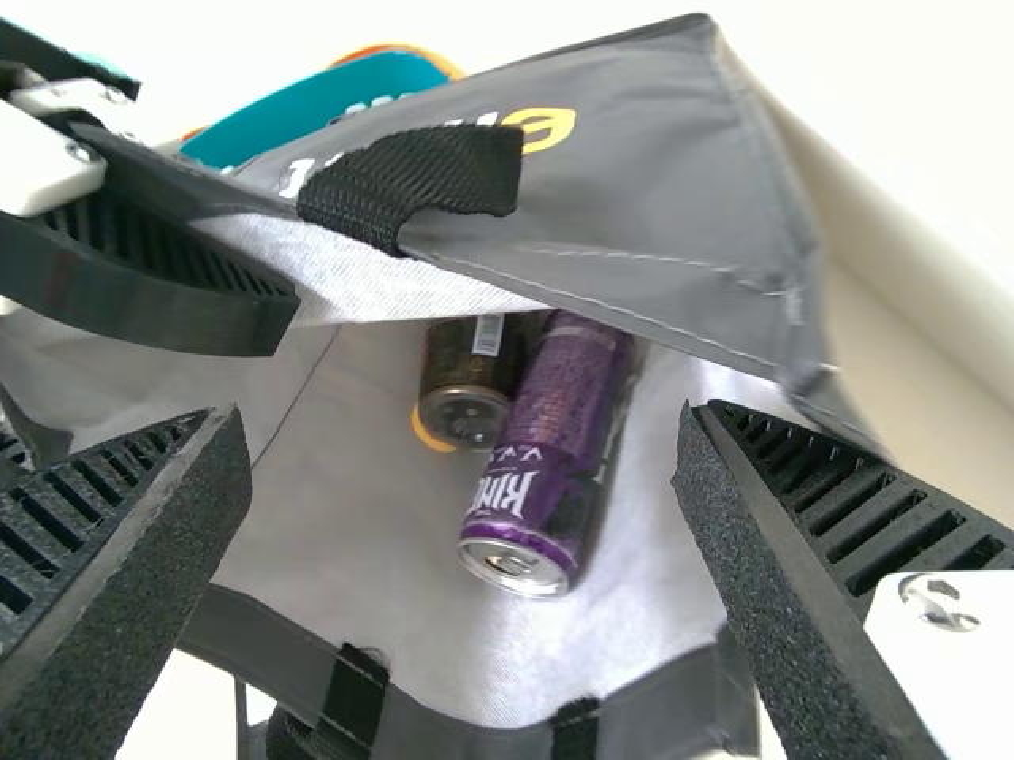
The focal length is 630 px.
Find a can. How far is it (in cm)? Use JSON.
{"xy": [529, 515], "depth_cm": 28.5}
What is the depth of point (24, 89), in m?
0.174
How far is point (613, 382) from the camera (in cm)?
33.5
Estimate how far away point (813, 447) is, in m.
0.093
